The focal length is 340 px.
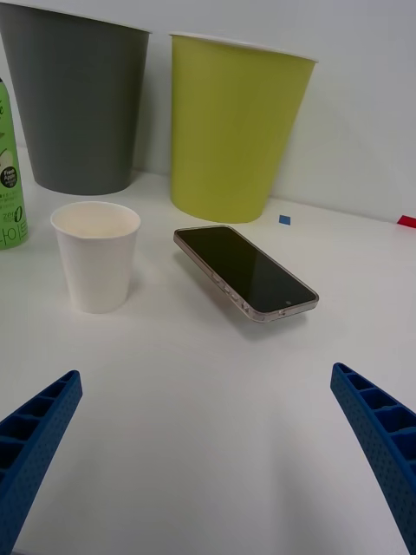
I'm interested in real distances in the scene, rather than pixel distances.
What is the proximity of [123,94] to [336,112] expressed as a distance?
1.153 feet

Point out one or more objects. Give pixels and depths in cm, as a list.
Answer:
- black phone (245, 270): 33.9 cm
- white paper cup (96, 256): 26.6 cm
- gray bin (78, 105): 45.3 cm
- light green bin (232, 131): 44.5 cm

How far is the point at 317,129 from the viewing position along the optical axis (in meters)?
0.59

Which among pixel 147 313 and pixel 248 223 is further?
pixel 248 223

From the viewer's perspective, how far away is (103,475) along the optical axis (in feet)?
0.64

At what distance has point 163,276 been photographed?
37.6 centimetres

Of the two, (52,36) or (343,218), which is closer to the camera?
(52,36)

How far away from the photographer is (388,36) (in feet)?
1.66

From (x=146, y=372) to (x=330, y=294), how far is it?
242 mm

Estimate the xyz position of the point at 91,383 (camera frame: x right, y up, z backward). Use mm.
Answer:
(-83, -76, -244)

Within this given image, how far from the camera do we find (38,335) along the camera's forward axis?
0.28m

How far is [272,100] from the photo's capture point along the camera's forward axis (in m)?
0.43

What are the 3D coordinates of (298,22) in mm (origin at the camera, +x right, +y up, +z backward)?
(140, 391, -514)

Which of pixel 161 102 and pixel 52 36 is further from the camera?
pixel 161 102

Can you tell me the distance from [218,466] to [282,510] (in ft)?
0.14

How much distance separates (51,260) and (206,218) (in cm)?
24.3

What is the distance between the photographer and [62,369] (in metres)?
0.25

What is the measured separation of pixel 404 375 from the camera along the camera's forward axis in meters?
0.30
